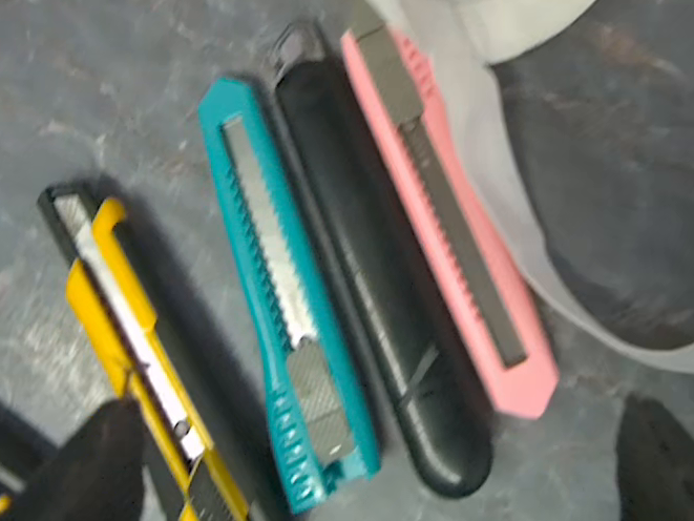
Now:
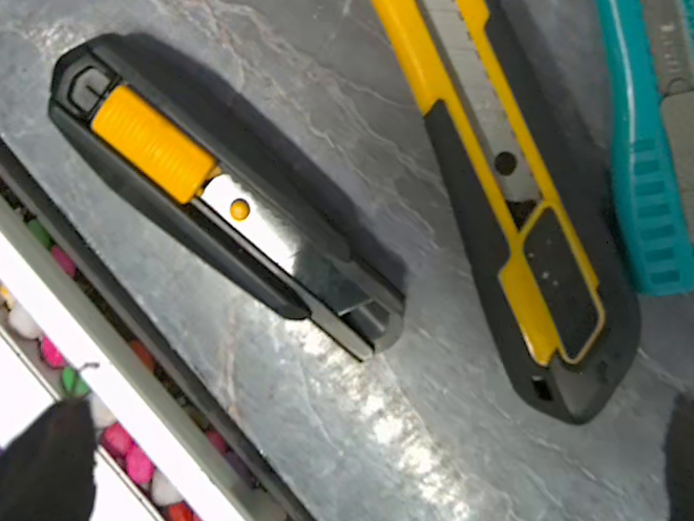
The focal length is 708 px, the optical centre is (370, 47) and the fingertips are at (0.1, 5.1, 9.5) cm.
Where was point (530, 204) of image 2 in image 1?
[196, 459]
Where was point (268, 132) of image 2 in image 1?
[30, 436]
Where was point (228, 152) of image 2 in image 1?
out of view
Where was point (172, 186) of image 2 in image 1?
out of view
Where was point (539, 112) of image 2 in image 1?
[202, 385]
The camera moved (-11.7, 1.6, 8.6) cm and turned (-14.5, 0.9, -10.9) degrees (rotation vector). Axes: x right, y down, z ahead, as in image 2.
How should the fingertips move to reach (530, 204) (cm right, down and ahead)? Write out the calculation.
In image 1: (196, 459)
Lens distortion: small
Corrected for the turn = (196, 459) rotated by (14.5, -0.9, 10.9) degrees = (150, 212)
Disparity in x = 150 - 530 = -380 px
Pixels from centre = 150 - 370 = -220 px
Depth = (focal length * move right - pixels from centre * move ahead) / disparity = (708 * (-11.7) - (-220) * 8.6) / (-380) = (-8283.6 - (-1892)) / (-380) = -6391.6 / (-380) = 16.8 cm
Right of the camera ≈ 3.8 cm
Down from the camera ≈ 3.5 cm
Offset = (right, down, depth) - fingertips = (3.8, 3.5, 16.8) - (0.1, 5.1, 9.5) = (3.7, -1.6, 7.3) cm
Between the fingers? no
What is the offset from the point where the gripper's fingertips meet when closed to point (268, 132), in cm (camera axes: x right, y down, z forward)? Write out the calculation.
In image 1: (30, 436)
Lens distortion: small
Corrected for the turn = (30, 436) rotated by (14.5, -0.9, 10.9) degrees = (0, 166)
Disparity in x = 0 - 268 = -268 px
Pixels from centre = 0 - 370 = -370 px
Depth = (focal length * move right - pixels from centre * move ahead) / disparity = (708 * (-11.7) - (-370) * 8.6) / (-268) = (-8283.6 - (-3182)) / (-268) = -5101.6 / (-268) = 19.0 cm
Right of the camera ≈ -2.7 cm
Down from the camera ≈ 2.1 cm
Offset = (right, down, depth) - fingertips = (-2.7, 2.1, 19.0) - (0.1, 5.1, 9.5) = (-2.8, -3.0, 9.5) cm
Between the fingers? no
